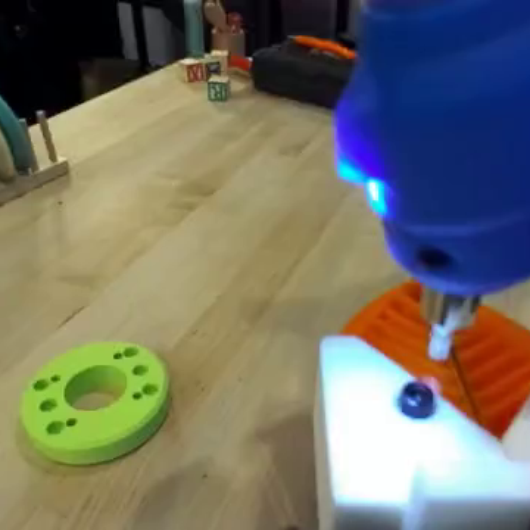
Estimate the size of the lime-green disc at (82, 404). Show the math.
Real size ≈ 8.8 cm
Opposite edges: (21, 404), (168, 404)
Apparent size = 168 - 21 = 147 px
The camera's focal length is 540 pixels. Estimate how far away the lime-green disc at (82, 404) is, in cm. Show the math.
Distance from the camera = focal length × real size / apparent size = 540 × 8.8 / 147 = 32.3 cm
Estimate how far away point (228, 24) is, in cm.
99.9
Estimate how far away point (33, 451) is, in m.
0.324
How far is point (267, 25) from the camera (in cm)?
134.8
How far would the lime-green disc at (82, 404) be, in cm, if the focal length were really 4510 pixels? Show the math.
Distance from the camera = focal length × real size / apparent size = 4510 × 8.8 / 147 = 270.0 cm
